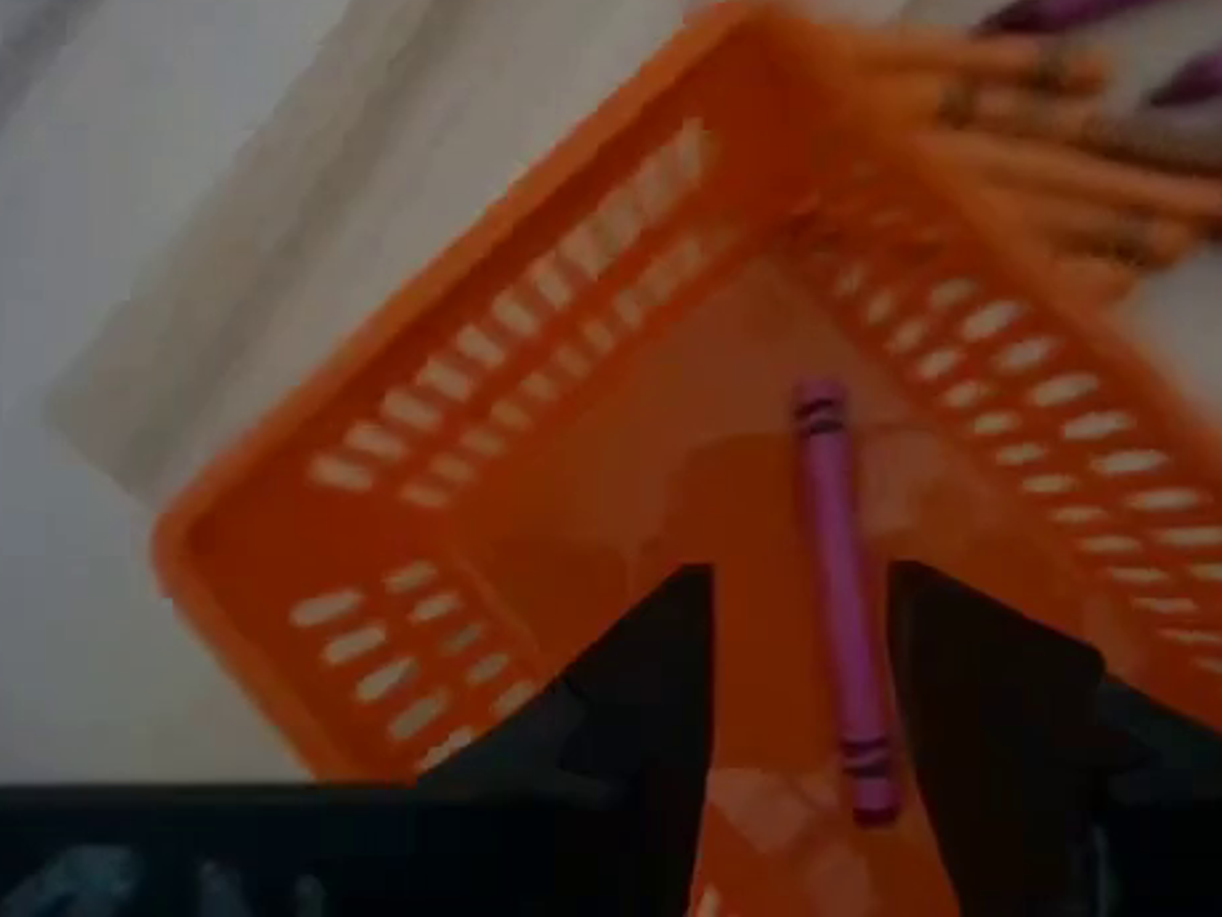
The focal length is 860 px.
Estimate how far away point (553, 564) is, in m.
0.17
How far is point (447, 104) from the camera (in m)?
0.17
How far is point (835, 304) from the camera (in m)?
0.17
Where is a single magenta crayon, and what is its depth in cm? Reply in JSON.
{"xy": [846, 599], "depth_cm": 15.8}
